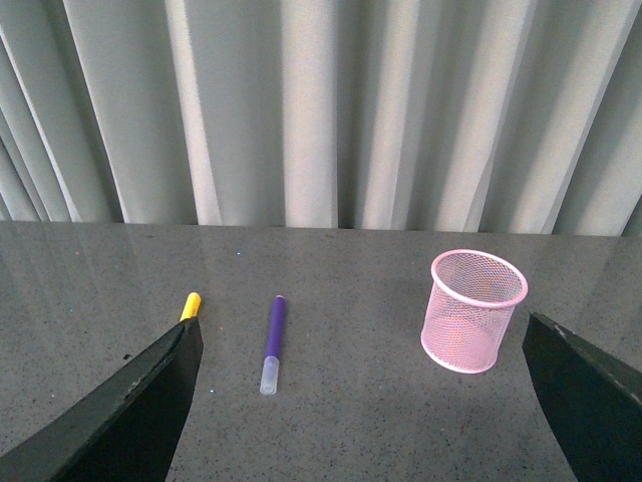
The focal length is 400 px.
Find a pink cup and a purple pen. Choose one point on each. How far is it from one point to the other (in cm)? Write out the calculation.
Pink cup: at (477, 288), depth ≈ 42.7 cm
Purple pen: at (273, 348), depth ≈ 42.0 cm
Gap across the image ≈ 22.6 cm
Depth gap = 42.7 - 42.0 = 0.7 cm
Straight-line distance = √(gap across the image² + depth gap²) = √(22.6² + 0.7²) = 22.6 cm
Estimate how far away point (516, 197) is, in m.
0.672
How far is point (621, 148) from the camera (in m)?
0.604
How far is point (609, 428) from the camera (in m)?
0.074
